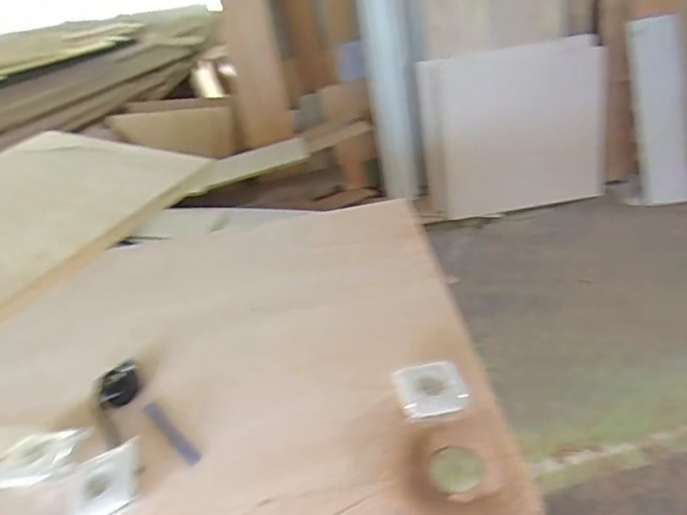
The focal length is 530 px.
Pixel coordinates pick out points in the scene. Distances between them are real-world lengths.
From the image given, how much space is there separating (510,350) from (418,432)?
1.155 meters

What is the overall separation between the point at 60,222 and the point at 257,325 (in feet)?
2.064

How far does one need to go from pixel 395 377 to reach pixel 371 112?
2.027m

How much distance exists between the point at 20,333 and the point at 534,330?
1503 mm

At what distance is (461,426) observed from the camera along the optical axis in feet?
2.207

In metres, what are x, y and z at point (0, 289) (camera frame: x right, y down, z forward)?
(-0.652, 0.062, 1.010)

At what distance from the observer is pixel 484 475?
0.632 meters

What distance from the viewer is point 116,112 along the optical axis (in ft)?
8.218

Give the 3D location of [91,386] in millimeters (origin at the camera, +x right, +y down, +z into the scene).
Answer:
(-375, 192, 790)

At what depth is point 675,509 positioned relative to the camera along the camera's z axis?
1.329 meters

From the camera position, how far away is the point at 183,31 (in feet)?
8.586

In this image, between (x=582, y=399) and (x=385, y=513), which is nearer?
(x=385, y=513)

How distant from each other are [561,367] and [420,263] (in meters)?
0.952

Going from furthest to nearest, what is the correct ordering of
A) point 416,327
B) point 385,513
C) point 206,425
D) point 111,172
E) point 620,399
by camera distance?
1. point 620,399
2. point 111,172
3. point 416,327
4. point 206,425
5. point 385,513

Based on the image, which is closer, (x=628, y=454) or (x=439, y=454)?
(x=439, y=454)

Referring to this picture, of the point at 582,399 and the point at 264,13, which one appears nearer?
the point at 582,399

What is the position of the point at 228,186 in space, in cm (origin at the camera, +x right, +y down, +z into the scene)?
(-48.8, -30.3, 226.2)

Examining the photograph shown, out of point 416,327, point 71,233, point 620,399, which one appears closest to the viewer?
point 416,327

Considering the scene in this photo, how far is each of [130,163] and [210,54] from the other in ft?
5.154

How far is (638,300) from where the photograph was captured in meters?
1.866

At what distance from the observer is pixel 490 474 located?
0.631 m

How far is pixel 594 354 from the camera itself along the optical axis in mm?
1693

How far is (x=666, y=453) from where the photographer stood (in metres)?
1.431
